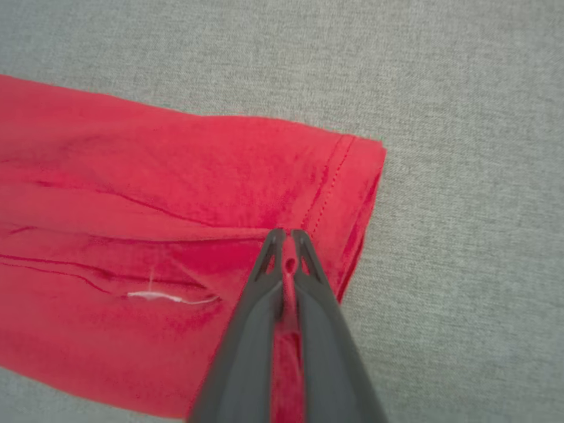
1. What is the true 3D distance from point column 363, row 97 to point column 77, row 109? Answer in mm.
Approximately 135 millimetres.
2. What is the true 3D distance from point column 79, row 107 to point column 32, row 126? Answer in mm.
Approximately 26 millimetres.
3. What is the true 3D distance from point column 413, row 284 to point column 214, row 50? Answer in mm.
Approximately 147 millimetres.
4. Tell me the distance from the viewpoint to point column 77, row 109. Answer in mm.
I'd estimate 133 millimetres.
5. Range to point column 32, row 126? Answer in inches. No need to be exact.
About 5 inches.
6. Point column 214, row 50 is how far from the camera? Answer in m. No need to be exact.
Its depth is about 0.15 metres.
